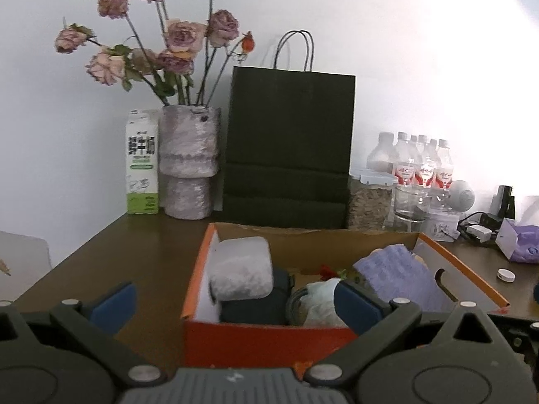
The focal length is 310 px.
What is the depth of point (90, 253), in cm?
47.2
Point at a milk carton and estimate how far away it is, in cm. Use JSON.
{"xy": [142, 122], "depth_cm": 63.9}
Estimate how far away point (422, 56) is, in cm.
61.6
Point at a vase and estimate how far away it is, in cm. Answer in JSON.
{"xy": [188, 130], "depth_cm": 60.5}
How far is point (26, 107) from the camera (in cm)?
74.5
